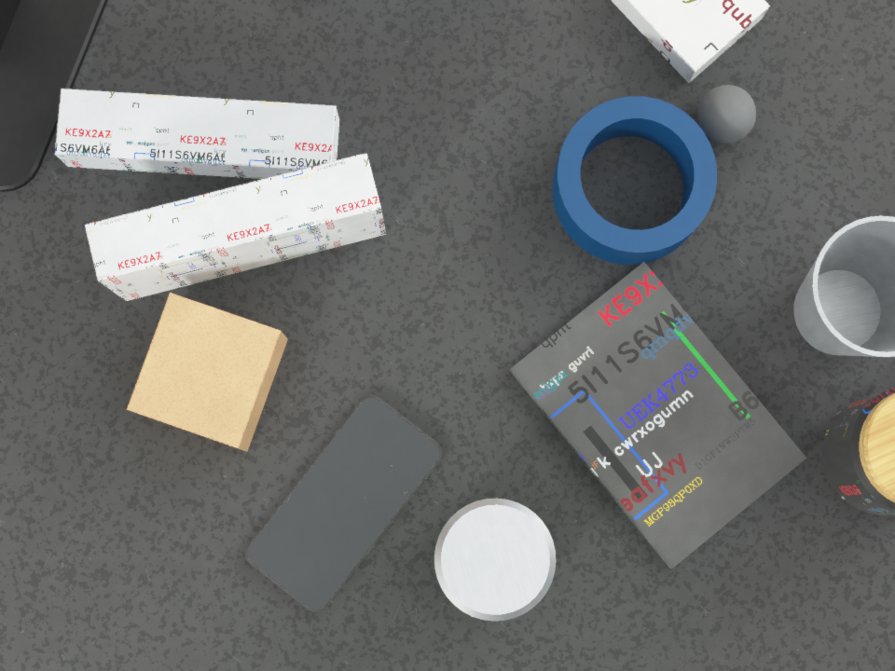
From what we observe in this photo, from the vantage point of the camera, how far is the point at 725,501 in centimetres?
104.0

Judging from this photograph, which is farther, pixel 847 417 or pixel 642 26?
pixel 642 26

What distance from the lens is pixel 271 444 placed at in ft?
3.466

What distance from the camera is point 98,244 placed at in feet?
3.220

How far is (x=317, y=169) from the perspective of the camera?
0.988 m

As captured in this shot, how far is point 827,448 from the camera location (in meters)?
1.037

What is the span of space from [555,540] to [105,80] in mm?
448

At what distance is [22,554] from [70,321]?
161mm

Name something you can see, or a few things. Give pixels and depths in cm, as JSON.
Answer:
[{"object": "cup", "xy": [851, 292], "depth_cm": 106.6}, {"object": "box", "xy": [237, 228], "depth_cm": 98.3}]

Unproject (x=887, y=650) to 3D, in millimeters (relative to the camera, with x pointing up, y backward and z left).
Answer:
(-211, -1041, -295)

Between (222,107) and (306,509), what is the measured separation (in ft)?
0.908

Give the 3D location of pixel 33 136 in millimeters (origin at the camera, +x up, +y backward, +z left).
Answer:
(138, -1072, 287)

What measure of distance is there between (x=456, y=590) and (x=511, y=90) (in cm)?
36.1

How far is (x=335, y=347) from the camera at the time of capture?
3.493 feet

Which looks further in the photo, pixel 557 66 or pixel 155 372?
pixel 557 66

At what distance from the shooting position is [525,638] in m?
1.041

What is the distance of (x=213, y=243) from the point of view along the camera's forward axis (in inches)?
38.65
